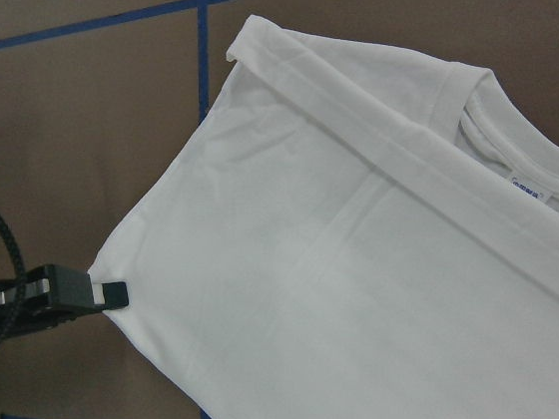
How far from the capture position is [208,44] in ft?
1.335

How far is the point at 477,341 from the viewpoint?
12.88 inches

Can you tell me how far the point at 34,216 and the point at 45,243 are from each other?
31 millimetres

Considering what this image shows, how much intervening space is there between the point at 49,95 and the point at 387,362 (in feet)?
1.328

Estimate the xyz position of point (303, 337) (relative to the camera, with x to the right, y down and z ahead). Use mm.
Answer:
(19, 101, 363)

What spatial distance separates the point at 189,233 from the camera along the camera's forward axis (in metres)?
0.399

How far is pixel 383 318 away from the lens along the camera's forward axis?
34.7cm

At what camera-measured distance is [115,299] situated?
383 mm

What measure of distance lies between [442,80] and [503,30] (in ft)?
0.179

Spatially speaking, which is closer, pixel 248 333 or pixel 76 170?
pixel 248 333

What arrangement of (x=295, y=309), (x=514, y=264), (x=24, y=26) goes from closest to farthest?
1. (x=514, y=264)
2. (x=295, y=309)
3. (x=24, y=26)

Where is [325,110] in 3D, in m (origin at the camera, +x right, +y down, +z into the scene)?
(0.037, -0.079, 0.368)

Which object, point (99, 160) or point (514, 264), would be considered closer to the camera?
point (514, 264)

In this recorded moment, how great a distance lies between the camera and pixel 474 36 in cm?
34.1

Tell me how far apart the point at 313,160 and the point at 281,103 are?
0.182ft

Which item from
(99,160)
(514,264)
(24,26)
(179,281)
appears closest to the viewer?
(514,264)

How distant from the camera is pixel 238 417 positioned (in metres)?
0.374

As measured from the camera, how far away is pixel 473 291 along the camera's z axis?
330mm

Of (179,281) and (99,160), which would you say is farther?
(99,160)

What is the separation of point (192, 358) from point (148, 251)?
100mm

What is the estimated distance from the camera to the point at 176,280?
39.9cm

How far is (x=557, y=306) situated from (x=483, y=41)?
195 millimetres

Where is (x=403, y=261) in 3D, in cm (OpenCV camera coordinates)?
(9.3, 3.9, 34.6)
